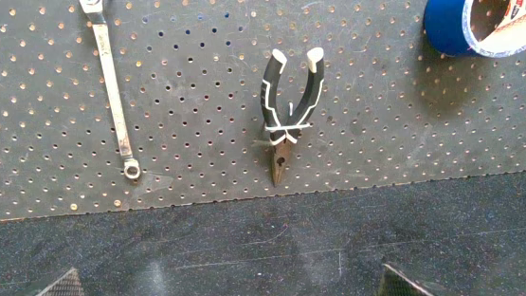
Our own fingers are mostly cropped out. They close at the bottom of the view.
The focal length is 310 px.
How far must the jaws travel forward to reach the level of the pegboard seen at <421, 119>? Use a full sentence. The fingertips would come level with the pegboard seen at <421, 119> after a forward move of 293 millimetres.
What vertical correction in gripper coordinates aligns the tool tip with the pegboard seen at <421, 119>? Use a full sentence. The up/down offset of the pegboard seen at <421, 119> from the tool axis, in the gripper's own frame, is 31 millimetres down.
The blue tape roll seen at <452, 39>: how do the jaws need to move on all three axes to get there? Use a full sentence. Reaching the blue tape roll seen at <452, 39> means the fingers travel 203 millimetres right, 57 millimetres up and 259 millimetres forward.
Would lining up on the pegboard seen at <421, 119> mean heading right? yes
